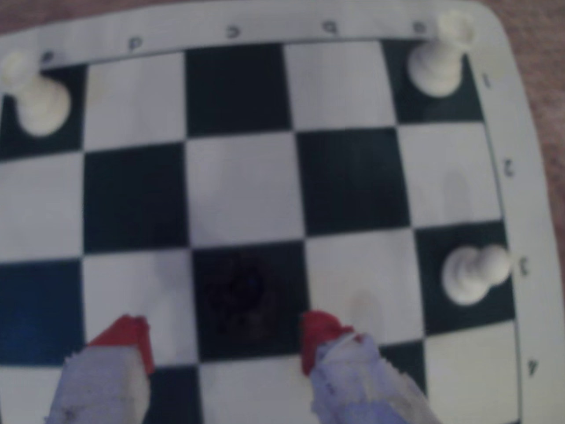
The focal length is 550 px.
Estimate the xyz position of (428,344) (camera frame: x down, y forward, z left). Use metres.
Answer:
(0.045, 0.173, -0.050)

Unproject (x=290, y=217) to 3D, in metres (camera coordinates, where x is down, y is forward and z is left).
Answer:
(0.002, 0.181, -0.003)

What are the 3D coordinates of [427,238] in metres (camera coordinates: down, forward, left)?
(0.009, 0.183, -0.050)

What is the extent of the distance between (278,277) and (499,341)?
0.273 ft

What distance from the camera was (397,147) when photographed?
0.190m

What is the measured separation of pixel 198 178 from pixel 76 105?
5.6 centimetres

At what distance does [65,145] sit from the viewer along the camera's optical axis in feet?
0.600

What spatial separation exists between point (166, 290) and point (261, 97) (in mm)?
75

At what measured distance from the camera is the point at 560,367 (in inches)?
6.82

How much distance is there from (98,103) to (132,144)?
0.022 metres

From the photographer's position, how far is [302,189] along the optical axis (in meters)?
0.184

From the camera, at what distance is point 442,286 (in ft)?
0.586

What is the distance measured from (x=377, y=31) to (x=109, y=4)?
0.110m

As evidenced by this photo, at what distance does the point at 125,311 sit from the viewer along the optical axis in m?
0.170

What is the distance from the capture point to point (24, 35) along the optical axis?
19.5 cm

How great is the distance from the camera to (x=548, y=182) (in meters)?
0.192

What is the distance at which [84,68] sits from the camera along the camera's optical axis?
19.1 cm
